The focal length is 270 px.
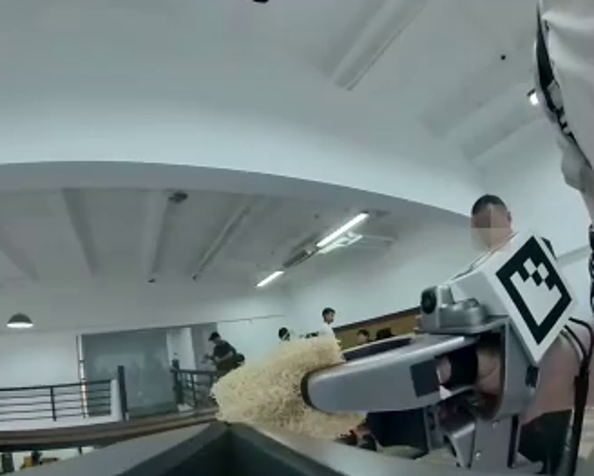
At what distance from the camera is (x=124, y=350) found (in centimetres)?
508.2

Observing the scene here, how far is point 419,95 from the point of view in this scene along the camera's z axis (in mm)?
3282

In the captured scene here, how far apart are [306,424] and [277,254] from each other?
20.873 feet

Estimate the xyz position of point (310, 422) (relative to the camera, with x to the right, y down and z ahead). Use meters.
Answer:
(0.013, 0.109, 0.143)

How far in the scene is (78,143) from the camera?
108.2cm

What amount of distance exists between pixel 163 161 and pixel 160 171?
5.9 centimetres

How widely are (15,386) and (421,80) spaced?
342.06 inches

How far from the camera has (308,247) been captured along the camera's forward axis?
5.53 metres

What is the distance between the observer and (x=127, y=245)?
4776 millimetres

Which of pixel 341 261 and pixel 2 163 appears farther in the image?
pixel 341 261

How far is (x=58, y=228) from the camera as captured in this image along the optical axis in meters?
3.57

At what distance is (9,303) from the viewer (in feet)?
12.23

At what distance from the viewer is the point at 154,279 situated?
5945 mm

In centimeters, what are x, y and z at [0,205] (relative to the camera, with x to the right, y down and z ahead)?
(-419.0, -72.9, 257.4)

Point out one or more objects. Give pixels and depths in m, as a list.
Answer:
- scrubber [277,382]: 0.150 m

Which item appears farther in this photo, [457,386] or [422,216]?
[422,216]

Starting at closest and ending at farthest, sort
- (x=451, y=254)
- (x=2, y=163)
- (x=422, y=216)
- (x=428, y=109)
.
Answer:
(x=2, y=163) < (x=422, y=216) < (x=428, y=109) < (x=451, y=254)

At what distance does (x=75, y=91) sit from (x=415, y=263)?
17.470 ft
